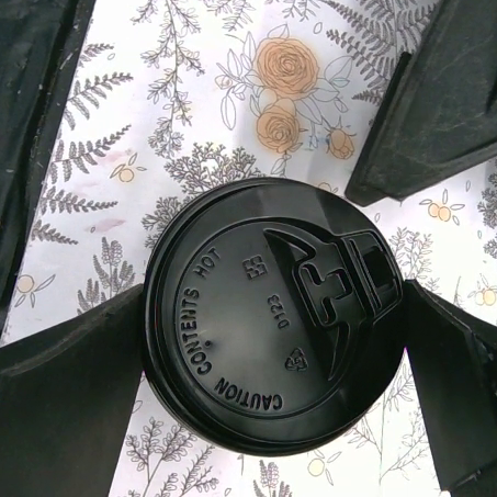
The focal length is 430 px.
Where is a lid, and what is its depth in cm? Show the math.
Position in the image: (277, 331)
Edge pixels: (275, 179), (275, 453)
Span in the image = 453 - 179 = 274 px
Physical span: about 8.1 cm
Depth = focal length * physical span / span in the image = 430 * 8.1 / 274 = 12.7 cm
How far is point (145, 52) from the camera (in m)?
0.24
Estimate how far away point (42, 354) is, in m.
0.09
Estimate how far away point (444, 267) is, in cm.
27.1
